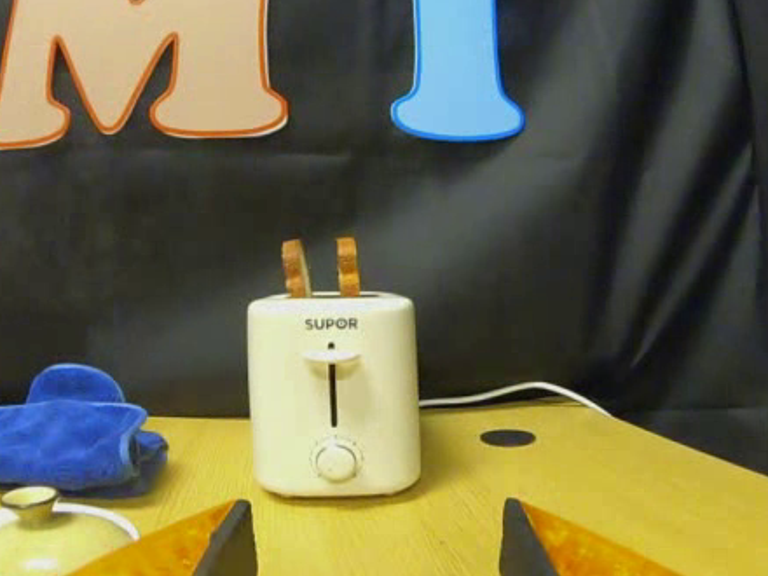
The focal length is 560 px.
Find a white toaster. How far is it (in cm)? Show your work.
Location: (327, 339)
Opposite edges: (251, 398), (418, 390)
Size in pixels = √((418 - 251)² + (398 - 390)²) = 167 px
Physical size ≈ 12.4 cm
Depth = focal length × physical size / size in pixels = 560 × 12.4 / 167 = 41.6 cm
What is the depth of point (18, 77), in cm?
53.4
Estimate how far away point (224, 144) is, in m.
0.608
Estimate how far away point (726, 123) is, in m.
0.622
